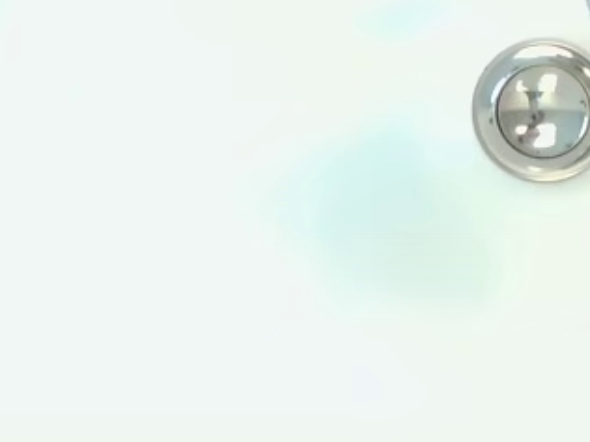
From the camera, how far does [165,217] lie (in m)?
0.470

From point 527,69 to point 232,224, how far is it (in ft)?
0.447

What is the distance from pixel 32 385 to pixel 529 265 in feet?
0.688

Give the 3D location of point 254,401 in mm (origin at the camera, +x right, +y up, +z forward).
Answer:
(-16, -74, 461)

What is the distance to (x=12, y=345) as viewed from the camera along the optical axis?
1.560 feet

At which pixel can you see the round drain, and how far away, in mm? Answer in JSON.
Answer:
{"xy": [546, 109], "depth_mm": 441}

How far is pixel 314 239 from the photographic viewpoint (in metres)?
0.460

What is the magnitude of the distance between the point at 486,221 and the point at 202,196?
0.386 feet

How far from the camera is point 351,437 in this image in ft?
1.488

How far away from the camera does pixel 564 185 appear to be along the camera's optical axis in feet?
1.454

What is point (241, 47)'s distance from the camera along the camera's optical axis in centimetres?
46.6

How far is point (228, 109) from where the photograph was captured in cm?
46.7

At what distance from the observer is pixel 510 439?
44.3 centimetres

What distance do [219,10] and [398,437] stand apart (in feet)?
0.626

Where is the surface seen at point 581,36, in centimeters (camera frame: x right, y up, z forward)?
(11.6, 7.5, 44.5)
